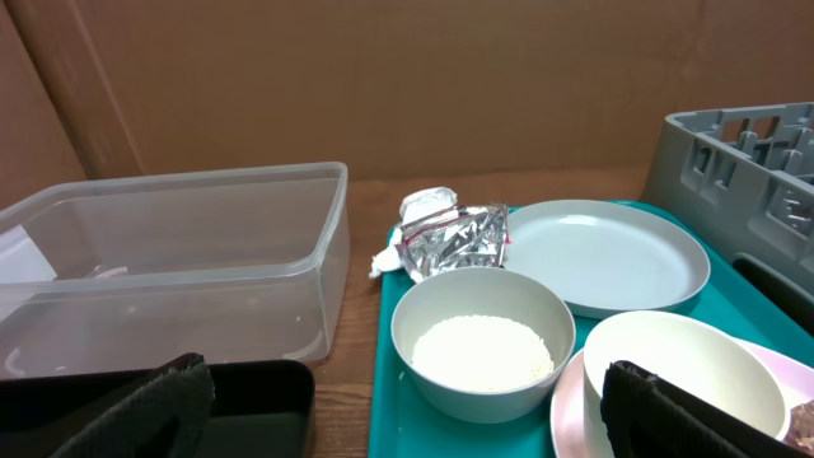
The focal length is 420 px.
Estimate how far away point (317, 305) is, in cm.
28.8
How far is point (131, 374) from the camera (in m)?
0.27
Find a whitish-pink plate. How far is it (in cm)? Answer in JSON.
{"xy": [793, 373], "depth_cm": 25.4}
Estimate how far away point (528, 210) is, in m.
0.46
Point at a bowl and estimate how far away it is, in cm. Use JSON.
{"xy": [490, 291], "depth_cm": 32.4}
